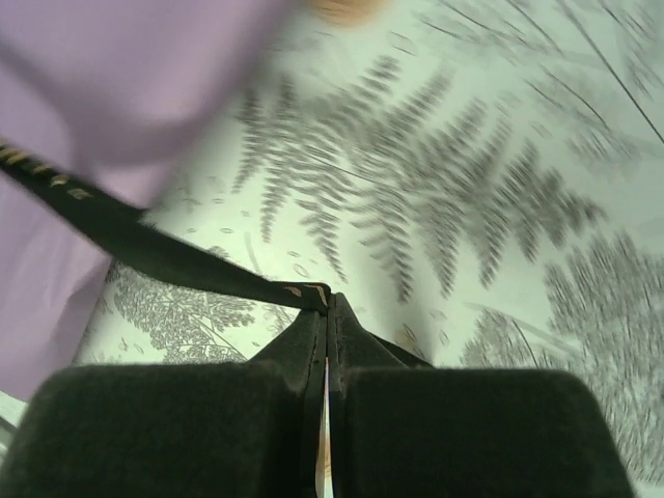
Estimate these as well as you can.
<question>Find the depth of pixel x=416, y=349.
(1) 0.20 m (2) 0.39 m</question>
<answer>1</answer>
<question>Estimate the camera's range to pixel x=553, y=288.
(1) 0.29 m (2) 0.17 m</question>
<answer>2</answer>
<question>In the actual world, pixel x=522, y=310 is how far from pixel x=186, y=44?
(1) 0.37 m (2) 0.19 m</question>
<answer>2</answer>
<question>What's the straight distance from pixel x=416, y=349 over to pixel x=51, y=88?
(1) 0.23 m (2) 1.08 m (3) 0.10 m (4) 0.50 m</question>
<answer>1</answer>
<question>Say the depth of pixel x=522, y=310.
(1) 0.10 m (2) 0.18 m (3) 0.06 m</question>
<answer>2</answer>
